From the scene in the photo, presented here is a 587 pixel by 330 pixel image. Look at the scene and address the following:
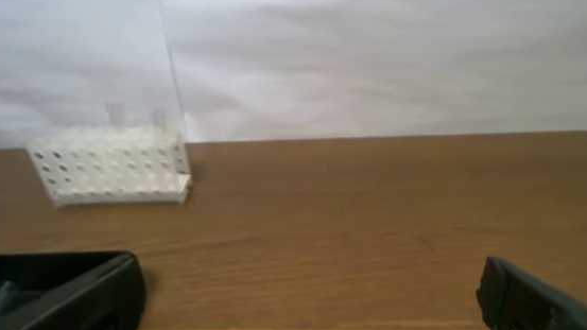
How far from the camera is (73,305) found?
0.08 meters

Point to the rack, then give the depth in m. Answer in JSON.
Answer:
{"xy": [111, 167], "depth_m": 0.459}

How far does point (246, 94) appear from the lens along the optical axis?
60.3cm

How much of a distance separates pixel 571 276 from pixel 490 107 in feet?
1.15

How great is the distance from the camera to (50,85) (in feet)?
1.97

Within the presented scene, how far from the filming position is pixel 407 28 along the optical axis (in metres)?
0.54

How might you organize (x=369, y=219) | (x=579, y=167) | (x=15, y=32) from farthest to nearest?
(x=15, y=32), (x=579, y=167), (x=369, y=219)

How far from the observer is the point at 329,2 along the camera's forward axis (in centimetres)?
52.8

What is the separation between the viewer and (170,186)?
18.62 inches

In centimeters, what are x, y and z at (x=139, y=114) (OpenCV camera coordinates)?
(-26.9, -8.9, 62.2)

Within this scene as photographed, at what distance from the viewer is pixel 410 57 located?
0.56m

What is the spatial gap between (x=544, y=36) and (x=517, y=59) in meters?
0.05

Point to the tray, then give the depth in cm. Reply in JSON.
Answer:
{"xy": [42, 268], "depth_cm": 34.6}

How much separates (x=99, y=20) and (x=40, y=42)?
0.10 metres

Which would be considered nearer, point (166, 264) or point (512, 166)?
point (166, 264)

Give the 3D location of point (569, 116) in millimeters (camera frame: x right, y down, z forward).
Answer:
(507, -90, 607)

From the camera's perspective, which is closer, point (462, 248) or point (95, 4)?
point (462, 248)

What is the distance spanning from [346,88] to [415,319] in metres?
0.40

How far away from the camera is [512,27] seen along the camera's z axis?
533 mm
